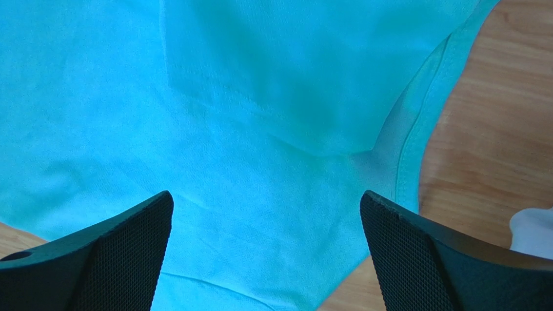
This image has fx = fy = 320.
Where's the cloth @ (244, 96) relative to the claw, left or right?
A. right B. left
B
Report the distance the cloth @ (244, 96) lies ahead of the fingertips along the gripper's heading.
A. 27.0 centimeters B. 13.1 centimeters C. 9.1 centimeters D. 18.8 centimeters
C
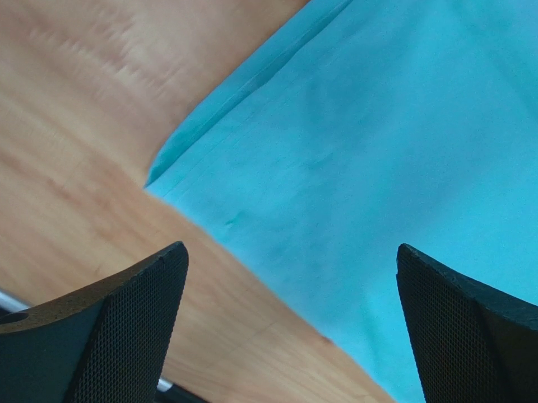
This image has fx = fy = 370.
Where's the cloth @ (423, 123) relative to the claw, left or right?
A. left B. right
B
Report the distance the cloth lies ahead of the fingertips along the gripper's heading.
A. 17.2 centimeters B. 72.8 centimeters C. 35.4 centimeters D. 8.4 centimeters
D
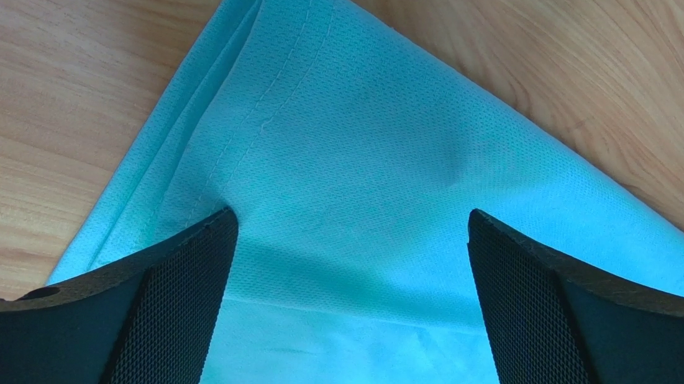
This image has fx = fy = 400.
Where's the cloth @ (318, 128) relative to the claw, left or right?
A. right B. left
B
Report the distance the cloth @ (318, 128) lies ahead of the fingertips along the gripper's heading. Use centimeters.
1.1 centimeters
